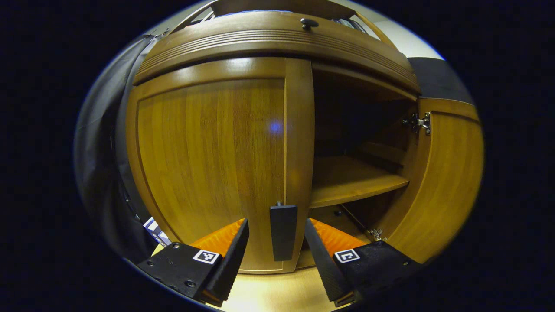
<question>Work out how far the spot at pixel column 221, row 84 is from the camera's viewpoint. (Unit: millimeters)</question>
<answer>approx. 124 mm</answer>
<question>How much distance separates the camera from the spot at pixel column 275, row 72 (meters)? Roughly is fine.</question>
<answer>approx. 0.12 m</answer>
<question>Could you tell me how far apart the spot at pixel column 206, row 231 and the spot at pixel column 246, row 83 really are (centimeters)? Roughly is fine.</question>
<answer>approx. 26 cm</answer>
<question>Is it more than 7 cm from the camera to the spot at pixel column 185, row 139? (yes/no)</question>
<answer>yes</answer>
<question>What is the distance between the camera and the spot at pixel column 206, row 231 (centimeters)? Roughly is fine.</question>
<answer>approx. 18 cm</answer>
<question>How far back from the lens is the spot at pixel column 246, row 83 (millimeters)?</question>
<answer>approx. 127 mm</answer>
